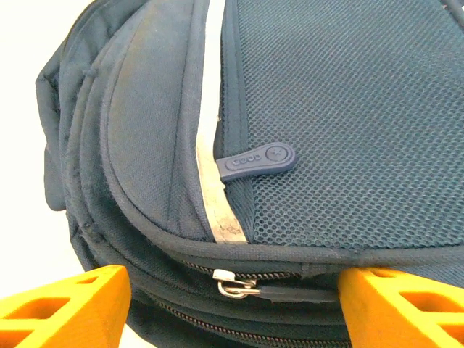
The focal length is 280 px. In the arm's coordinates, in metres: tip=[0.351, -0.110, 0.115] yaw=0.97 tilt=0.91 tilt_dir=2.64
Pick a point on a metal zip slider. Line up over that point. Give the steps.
Metal zip slider: pixel (234, 288)
Going straight down, the gripper lands at: (231, 275)
Offset right in the picture ≈ 0.001 m
Offset up in the picture ≈ -0.004 m
Picture right, in the arm's axes = (cos(yaw), sin(yaw)) = (cos(0.97), sin(0.97)) = (0.565, 0.825)
Picture up, in the arm's axes = (-sin(yaw), cos(yaw)) = (-0.825, 0.565)
Move = offset right · picture right + offset up · picture up = 0.001 · (0.565, 0.825) + (-0.004) · (-0.825, 0.565) = (0.004, -0.001) m
Goal = tip + move = (0.351, -0.110) + (0.004, -0.001) = (0.355, -0.111) m
Distance to move = √(0.004² + (-0.001)²) = 0.004 m
Lined up before moving (within 0.02 m)? 0.004 < 0.02, so yes
